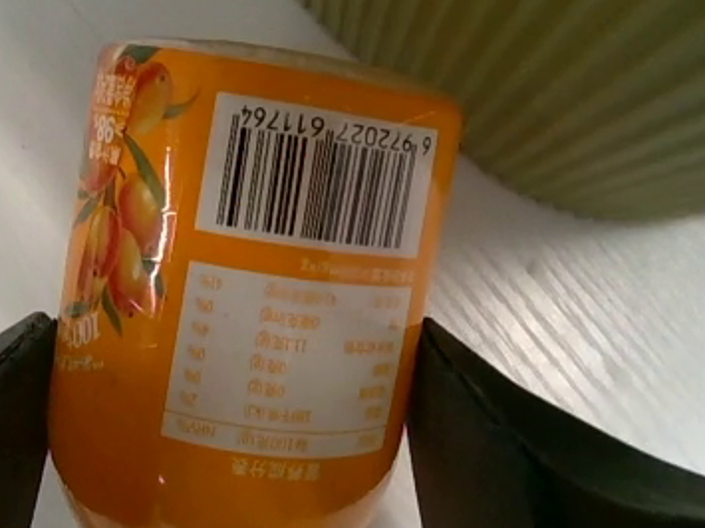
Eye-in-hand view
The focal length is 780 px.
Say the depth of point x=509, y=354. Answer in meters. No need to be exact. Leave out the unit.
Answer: 0.18
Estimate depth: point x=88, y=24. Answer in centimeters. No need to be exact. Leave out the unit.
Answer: 18
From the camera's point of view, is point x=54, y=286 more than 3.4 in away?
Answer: yes
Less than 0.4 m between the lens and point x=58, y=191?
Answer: yes
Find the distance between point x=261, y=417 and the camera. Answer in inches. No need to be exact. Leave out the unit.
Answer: 4
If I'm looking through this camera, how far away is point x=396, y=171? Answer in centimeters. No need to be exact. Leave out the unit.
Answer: 11
